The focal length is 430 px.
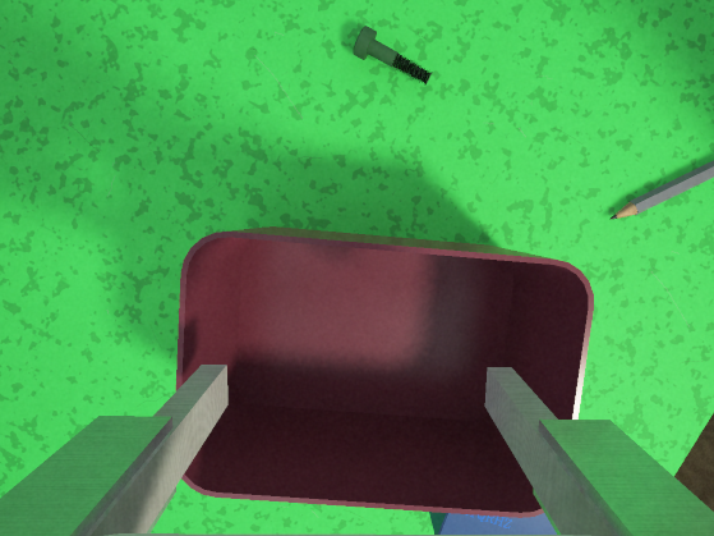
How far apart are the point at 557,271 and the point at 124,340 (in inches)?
9.19

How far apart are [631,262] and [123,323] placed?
295mm

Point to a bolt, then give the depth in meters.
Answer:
(386, 55), 0.223 meters

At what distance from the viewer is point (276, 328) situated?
24.8 centimetres

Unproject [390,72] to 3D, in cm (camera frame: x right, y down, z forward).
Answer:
(1.9, -10.7, 23.4)

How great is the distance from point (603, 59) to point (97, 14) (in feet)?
0.90

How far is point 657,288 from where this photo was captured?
248 mm

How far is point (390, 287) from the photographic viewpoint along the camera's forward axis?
0.804 feet

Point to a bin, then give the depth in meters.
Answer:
(374,366), 0.251 meters

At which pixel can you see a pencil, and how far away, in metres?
(698, 175), 0.232 metres

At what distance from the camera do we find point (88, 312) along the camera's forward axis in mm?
250

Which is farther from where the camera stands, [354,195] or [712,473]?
[712,473]

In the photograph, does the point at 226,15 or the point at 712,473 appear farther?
the point at 712,473

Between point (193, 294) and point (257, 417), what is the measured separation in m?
0.10

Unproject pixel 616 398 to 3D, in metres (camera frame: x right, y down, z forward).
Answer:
(0.156, 0.078, 0.256)

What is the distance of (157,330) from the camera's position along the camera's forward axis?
25.1cm

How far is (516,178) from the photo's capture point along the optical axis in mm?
241

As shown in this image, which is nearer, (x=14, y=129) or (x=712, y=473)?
(x=14, y=129)

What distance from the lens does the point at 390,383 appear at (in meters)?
0.25

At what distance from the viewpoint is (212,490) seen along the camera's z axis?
0.17 metres
